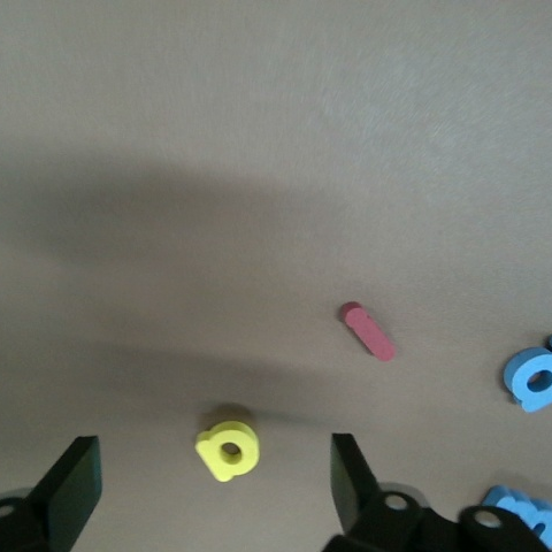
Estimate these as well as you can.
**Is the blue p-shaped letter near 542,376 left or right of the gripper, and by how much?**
13.9 cm to the right

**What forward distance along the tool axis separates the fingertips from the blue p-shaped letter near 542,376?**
About 2.9 cm

